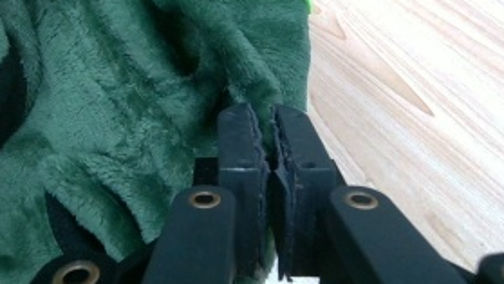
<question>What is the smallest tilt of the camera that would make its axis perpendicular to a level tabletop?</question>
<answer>About 24°.</answer>
